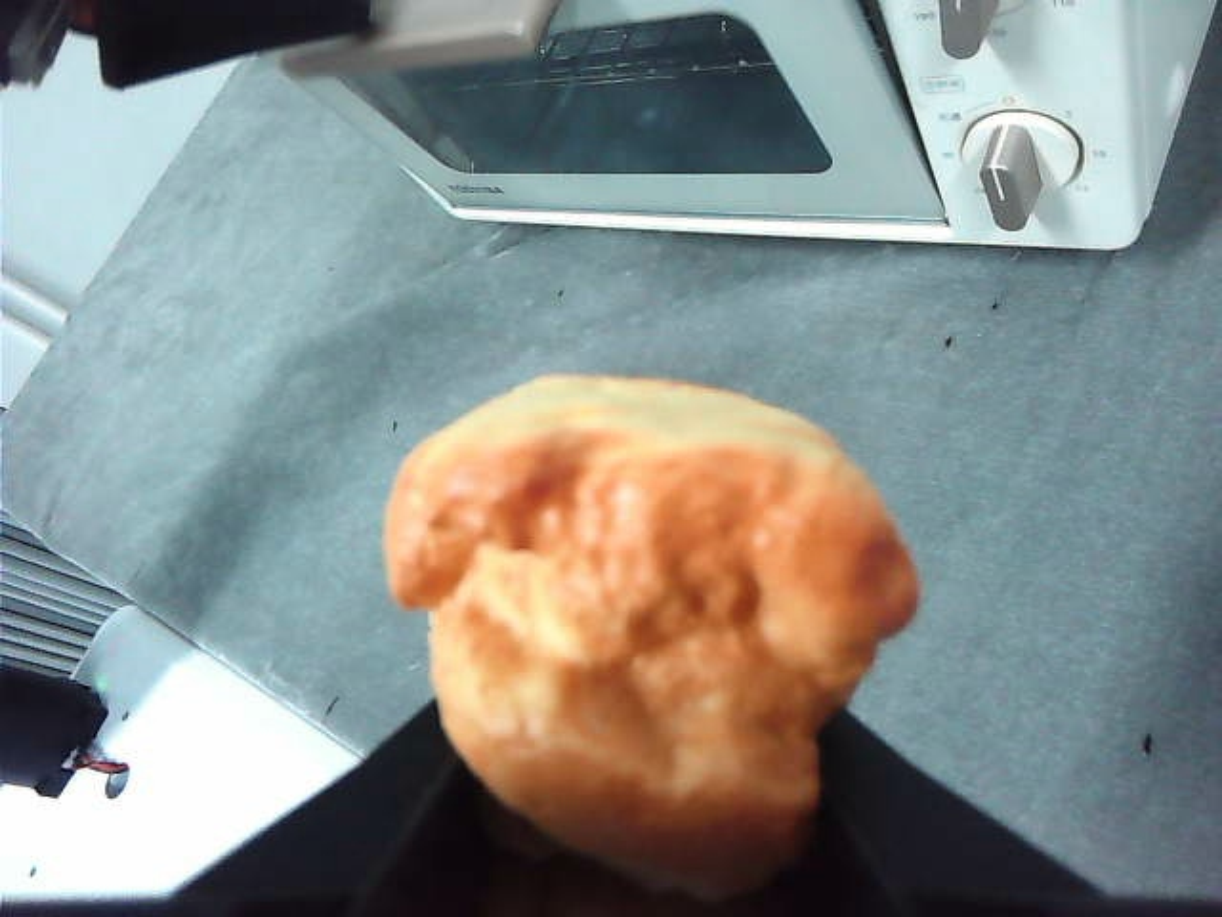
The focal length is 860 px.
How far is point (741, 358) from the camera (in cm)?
40.1
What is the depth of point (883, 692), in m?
0.306
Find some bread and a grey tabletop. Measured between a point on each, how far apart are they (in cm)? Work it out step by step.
Bread: at (648, 619), depth: about 7.3 cm
Grey tabletop: at (1070, 518), depth: about 30.0 cm
Difference across the image: about 15.2 cm
Depth difference = 30.0 - 7.3 = 22.7 cm
Distance = sqrt(difference across the image^2 + depth difference^2) = sqrt(15.2^2 + 22.7^2) = 27.3 cm
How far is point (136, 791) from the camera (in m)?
0.475
